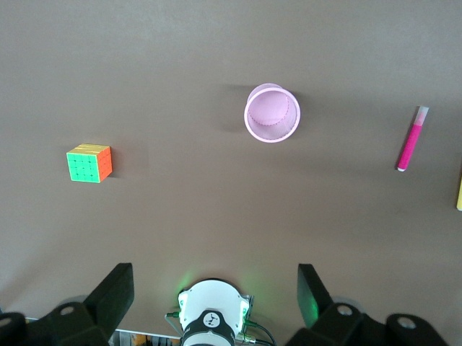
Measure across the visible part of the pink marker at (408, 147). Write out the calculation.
Physical span: about 13.2 cm
Edges: (400, 171), (424, 106)
Span in pixels = sqrt((424 - 400)^2 + (171 - 106)^2) = 69 px
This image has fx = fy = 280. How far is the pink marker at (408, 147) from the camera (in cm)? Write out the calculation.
Depth = focal length * physical span / span in pixels = 280 * 13.2 / 69 = 53.6 cm
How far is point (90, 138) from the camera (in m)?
0.582
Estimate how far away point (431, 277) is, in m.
0.691
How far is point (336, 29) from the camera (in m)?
0.483
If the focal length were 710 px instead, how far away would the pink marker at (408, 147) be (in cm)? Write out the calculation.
Depth = focal length * physical span / span in pixels = 710 * 13.2 / 69 = 135.8 cm
